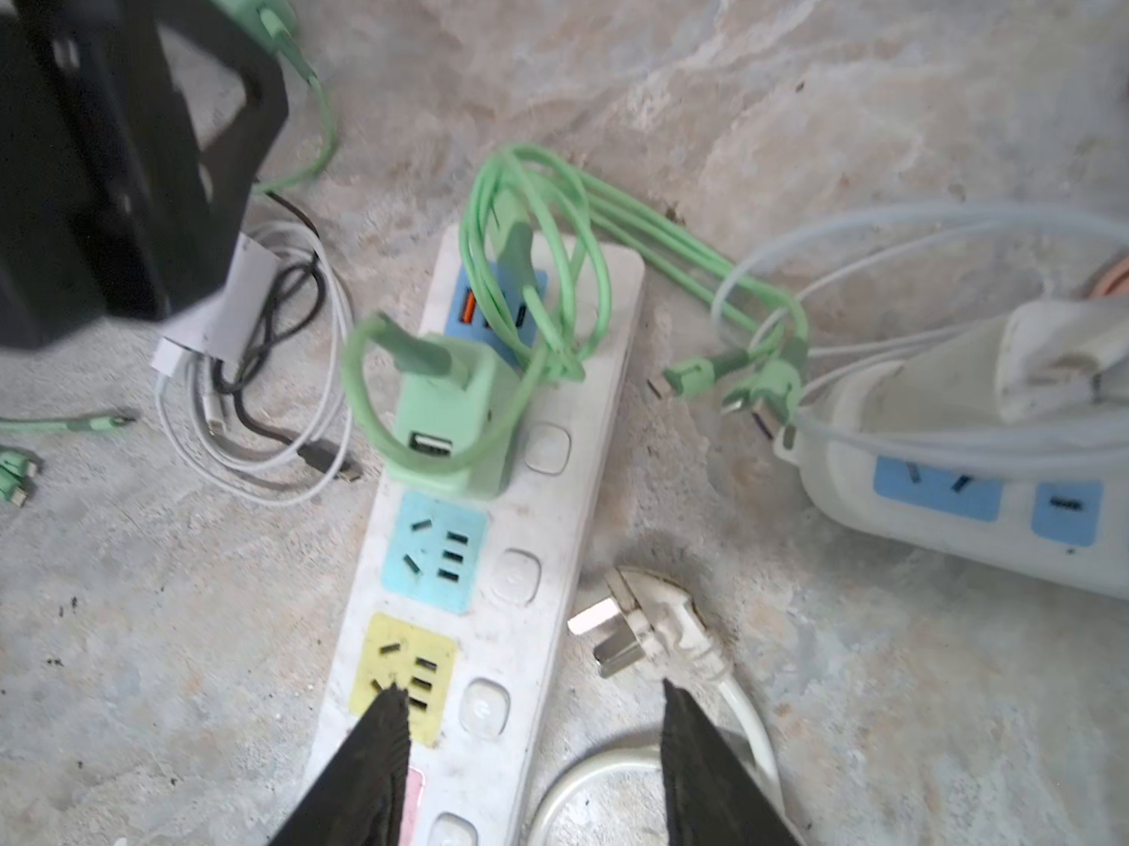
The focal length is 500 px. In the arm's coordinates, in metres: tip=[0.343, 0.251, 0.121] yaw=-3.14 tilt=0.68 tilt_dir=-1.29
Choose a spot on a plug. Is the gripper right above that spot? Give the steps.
Plug: pixel (660, 632)
Spot straight below the gripper: (580, 629)
Offset right in the image ≈ 0.027 m
Offset up in the image ≈ 0.001 m
Image right, in the arm's axes = (cos(yaw), sin(yaw)) = (cos(-3.14), sin(-3.14)) = (-1.000, -0.002)
Image up, in the arm's axes = (-sin(yaw), cos(yaw)) = (0.002, -1.000)
Move = offset right × image right + offset up × image up = 0.027 × (-1.000, -0.002) + 0.001 × (0.002, -1.000) = (-0.027, -0.001) m
New position = tip + move = (0.343, 0.251) + (-0.027, -0.001) = (0.316, 0.250) m
Distance to move = √((-0.027)² + (-0.001)²) = 0.027 m
Lined up (within 0.02 m)? 0.027 ≥ 0.02, so no
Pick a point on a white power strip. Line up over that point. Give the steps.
White power strip: pixel (480, 638)
Spot straight below the gripper: (580, 629)
Offset right in the image ≈ -0.033 m
Offset up in the image ≈ -0.002 m
Image right, in the arm's axes = (cos(yaw), sin(yaw)) = (cos(-3.14), sin(-3.14)) = (-1.000, -0.002)
Image up, in the arm's axes = (-sin(yaw), cos(yaw)) = (0.002, -1.000)
Move = offset right × image right + offset up × image up = -0.033 × (-1.000, -0.002) + (-0.002) × (0.002, -1.000) = (0.033, 0.002) m
New position = tip + move = (0.343, 0.251) + (0.033, 0.002) = (0.376, 0.253) m
Distance to move = √(0.033² + 0.002²) = 0.033 m
Lined up before the move (within 0.02 m)? 0.033 ≥ 0.02, so no
